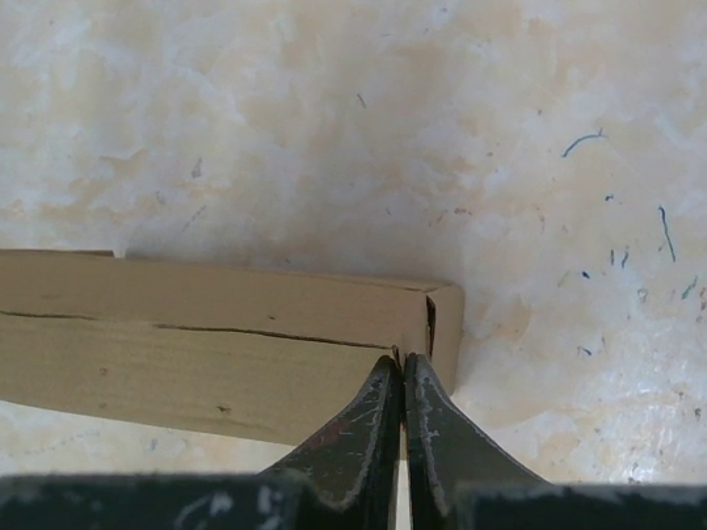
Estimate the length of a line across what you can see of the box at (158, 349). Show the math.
Physical span ≈ 5.5 cm
Opposite edges: (152, 425), (166, 262)
Apparent span = sqrt((166 - 152)^2 + (425 - 262)^2) = 164 px
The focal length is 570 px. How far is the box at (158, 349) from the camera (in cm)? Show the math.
Depth = focal length * physical span / apparent span = 570 * 5.5 / 164 = 19.1 cm
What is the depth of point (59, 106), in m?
0.300
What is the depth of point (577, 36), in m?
0.252
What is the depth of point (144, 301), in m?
0.176
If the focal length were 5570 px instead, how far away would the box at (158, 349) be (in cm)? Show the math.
Depth = focal length * physical span / apparent span = 5570 * 5.5 / 164 = 186.8 cm
